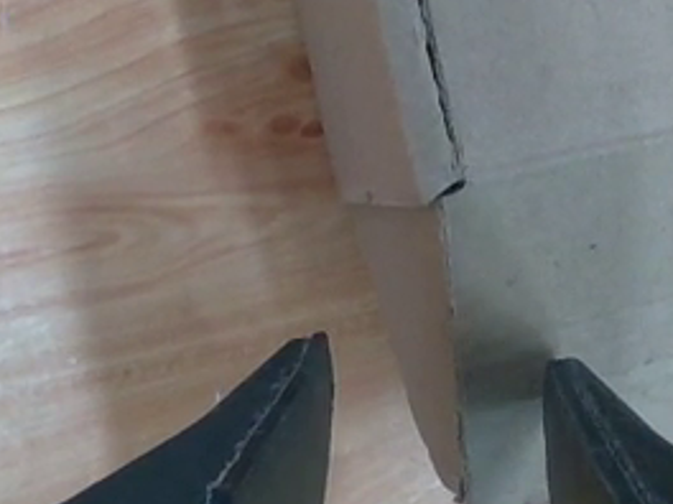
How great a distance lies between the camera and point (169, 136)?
18.4cm

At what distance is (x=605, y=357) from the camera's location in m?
0.148

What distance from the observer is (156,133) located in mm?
183

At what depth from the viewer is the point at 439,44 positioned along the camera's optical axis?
13.0cm

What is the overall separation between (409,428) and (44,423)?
6.8cm

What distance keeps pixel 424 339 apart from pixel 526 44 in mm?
48

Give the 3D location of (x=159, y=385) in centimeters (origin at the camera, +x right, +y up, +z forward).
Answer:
(-3.2, -2.4, 18.6)

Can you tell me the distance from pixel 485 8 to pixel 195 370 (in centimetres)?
9.0

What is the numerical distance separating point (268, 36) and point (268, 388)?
8.3 cm

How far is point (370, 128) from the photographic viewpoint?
148 mm

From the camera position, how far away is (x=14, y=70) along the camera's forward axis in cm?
17.8

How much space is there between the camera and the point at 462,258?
136 millimetres

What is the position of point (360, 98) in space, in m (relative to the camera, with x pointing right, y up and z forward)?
(0.004, 0.023, 0.150)

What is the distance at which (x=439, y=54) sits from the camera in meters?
0.130

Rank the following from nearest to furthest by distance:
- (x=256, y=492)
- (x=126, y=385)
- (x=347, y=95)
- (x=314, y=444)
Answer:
(x=256, y=492) < (x=314, y=444) < (x=347, y=95) < (x=126, y=385)

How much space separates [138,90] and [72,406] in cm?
5.8

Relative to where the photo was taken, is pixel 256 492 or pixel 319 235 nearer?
pixel 256 492

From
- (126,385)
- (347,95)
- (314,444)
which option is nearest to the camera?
(314,444)

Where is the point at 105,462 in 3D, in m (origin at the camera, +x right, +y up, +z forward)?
(-0.041, -0.038, 0.185)

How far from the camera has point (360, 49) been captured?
14.3 cm

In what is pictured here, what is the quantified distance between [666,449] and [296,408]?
4.3cm

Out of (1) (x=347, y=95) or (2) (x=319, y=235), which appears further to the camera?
(2) (x=319, y=235)

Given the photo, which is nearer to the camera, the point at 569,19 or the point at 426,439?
the point at 569,19
